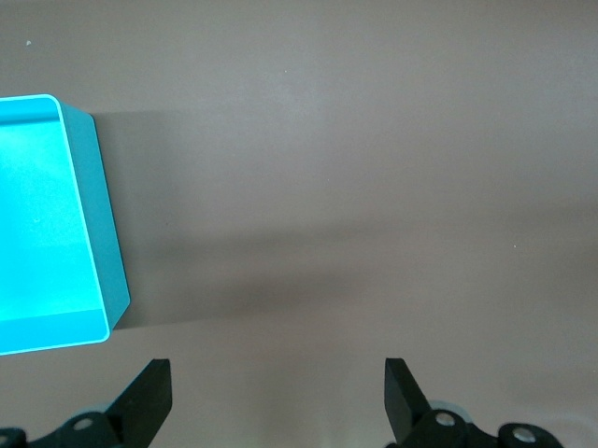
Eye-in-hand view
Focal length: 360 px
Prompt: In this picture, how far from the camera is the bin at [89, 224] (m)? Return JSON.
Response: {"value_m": 0.466}

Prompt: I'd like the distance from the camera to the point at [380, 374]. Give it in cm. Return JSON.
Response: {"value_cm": 64.8}

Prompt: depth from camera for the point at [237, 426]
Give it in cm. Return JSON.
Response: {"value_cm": 64.6}

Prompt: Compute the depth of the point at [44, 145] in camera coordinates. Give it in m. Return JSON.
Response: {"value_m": 0.524}

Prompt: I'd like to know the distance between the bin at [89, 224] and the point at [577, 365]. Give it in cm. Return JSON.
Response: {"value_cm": 86.6}

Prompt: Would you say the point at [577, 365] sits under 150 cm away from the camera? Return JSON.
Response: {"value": true}

